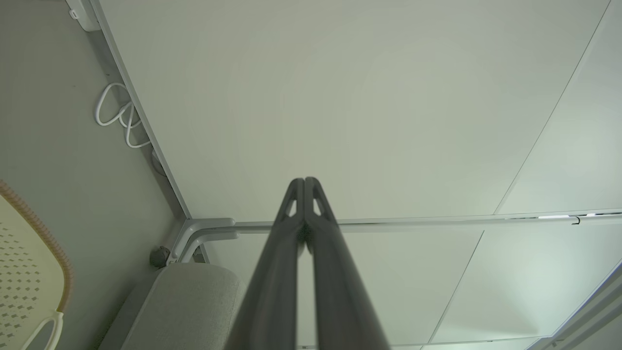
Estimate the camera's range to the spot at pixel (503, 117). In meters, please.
From where the picture was taken, the spot at pixel (503, 117) is about 0.672 m away.
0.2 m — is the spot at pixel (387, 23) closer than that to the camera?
nope
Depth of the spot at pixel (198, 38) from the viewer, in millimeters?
The spot at pixel (198, 38) is at a depth of 556 mm.
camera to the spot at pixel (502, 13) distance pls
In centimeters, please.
The distance from the camera to the spot at pixel (502, 13) is 53.1 cm.
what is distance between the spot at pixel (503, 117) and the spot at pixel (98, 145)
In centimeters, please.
From the spot at pixel (503, 117) to the spot at pixel (98, 145) it is 110.6 cm.
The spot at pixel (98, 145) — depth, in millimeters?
The estimated depth of the spot at pixel (98, 145) from the camera is 591 mm.
